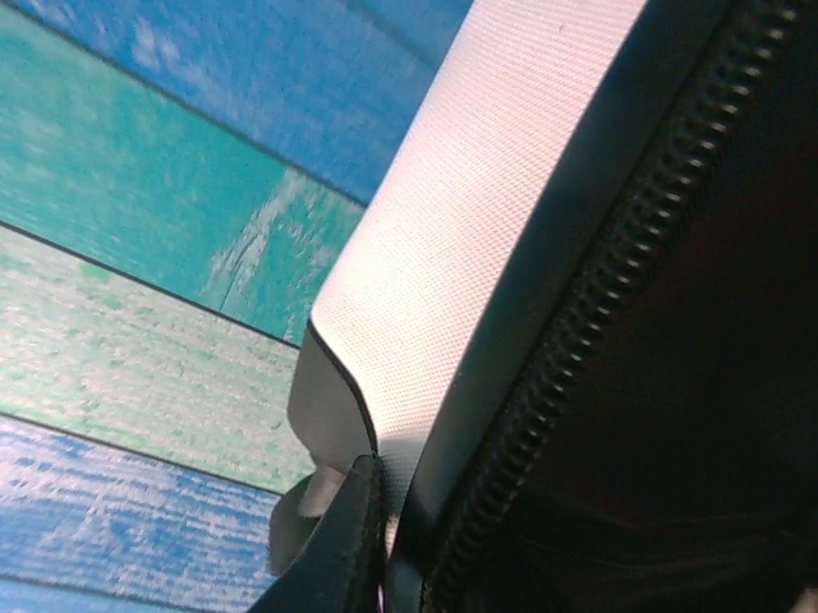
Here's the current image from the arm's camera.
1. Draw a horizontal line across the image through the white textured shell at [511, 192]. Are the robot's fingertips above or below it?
Below.
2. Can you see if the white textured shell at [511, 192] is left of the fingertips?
No.
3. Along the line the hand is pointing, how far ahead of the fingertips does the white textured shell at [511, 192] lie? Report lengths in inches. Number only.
0.4
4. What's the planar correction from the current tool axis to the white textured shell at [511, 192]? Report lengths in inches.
right: 0.6; up: 2.1
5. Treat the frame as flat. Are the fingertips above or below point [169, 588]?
Above.
